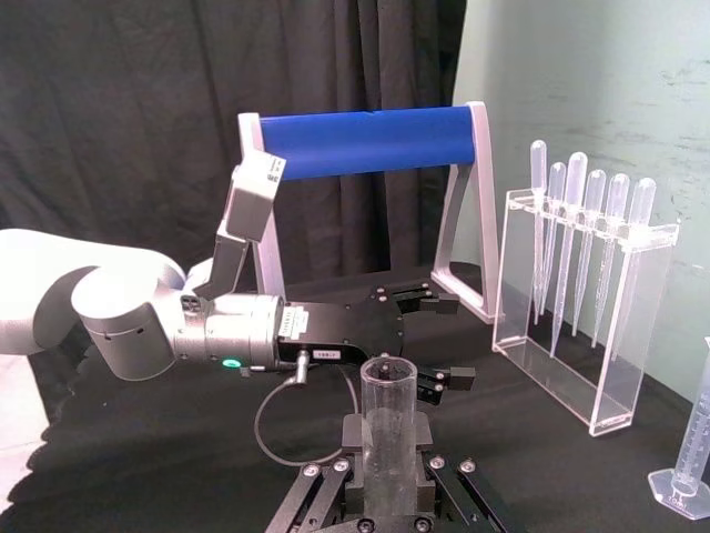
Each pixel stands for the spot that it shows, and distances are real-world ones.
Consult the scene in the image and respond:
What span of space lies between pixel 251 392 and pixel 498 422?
25.6cm

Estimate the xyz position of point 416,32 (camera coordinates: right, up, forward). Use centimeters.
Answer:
(10.3, 43.2, 77.8)

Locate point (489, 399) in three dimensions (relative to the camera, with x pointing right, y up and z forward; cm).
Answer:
(13.2, -12.7, 44.1)

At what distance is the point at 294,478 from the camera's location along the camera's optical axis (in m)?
0.363

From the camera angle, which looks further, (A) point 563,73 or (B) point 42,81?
(B) point 42,81

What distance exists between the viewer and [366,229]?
40.23 inches

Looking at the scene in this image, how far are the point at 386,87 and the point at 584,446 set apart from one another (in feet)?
2.220

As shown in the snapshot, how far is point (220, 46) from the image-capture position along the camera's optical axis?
3.328 ft

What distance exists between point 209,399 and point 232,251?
0.837ft

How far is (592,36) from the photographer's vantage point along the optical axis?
2.619 ft

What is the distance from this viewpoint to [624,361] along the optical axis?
14.50 inches

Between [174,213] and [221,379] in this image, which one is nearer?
[221,379]

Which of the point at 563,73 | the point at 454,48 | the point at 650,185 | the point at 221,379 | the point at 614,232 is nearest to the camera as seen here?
the point at 650,185

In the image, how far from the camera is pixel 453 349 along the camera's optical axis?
0.529 m

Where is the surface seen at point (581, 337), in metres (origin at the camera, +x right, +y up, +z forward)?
(0.271, -0.077, 0.529)

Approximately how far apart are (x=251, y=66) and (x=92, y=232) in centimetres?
58.6

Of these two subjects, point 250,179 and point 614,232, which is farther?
point 614,232

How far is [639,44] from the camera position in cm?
71.2

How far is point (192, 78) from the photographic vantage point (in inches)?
40.41

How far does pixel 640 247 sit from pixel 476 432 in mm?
209

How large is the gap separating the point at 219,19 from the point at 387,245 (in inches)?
25.55

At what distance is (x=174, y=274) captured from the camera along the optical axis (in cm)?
36.3

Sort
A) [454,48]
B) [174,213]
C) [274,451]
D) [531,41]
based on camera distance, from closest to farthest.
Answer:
[274,451] → [531,41] → [454,48] → [174,213]
